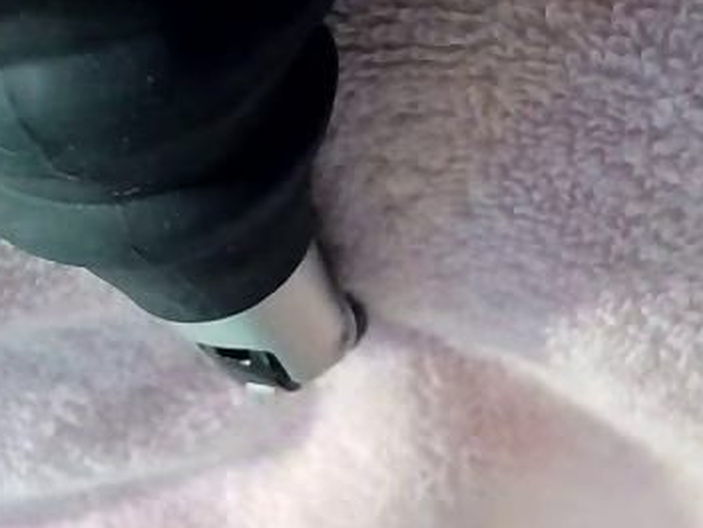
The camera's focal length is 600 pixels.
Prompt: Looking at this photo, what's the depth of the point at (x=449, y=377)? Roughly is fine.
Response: 4 inches

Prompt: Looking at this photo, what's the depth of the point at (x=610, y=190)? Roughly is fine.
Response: 3 inches

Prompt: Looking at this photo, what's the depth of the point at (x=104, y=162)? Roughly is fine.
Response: 2 inches

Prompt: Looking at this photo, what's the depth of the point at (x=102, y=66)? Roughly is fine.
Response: 2 inches

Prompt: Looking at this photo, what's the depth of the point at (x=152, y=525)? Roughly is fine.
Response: 5 inches

